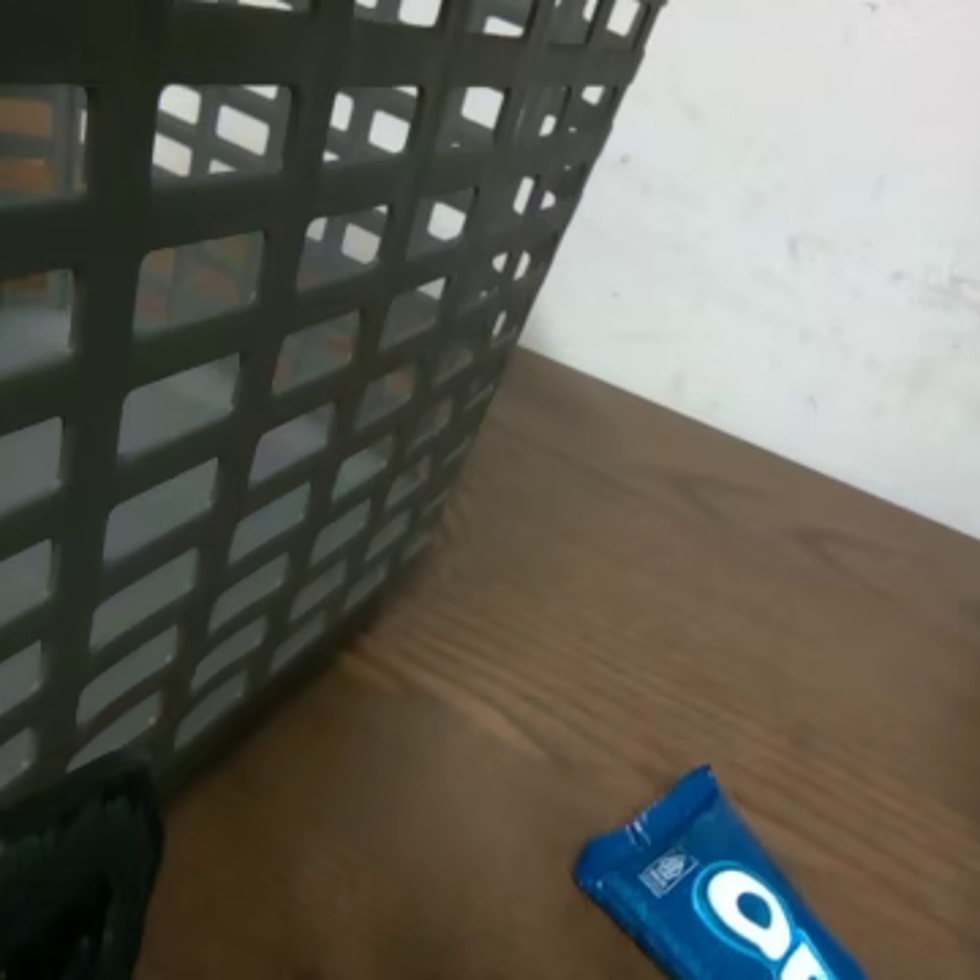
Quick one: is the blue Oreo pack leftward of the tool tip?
No
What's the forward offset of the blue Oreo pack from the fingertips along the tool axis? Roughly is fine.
For the fingertips to be even with the blue Oreo pack, the arm must advance 0.12 meters.
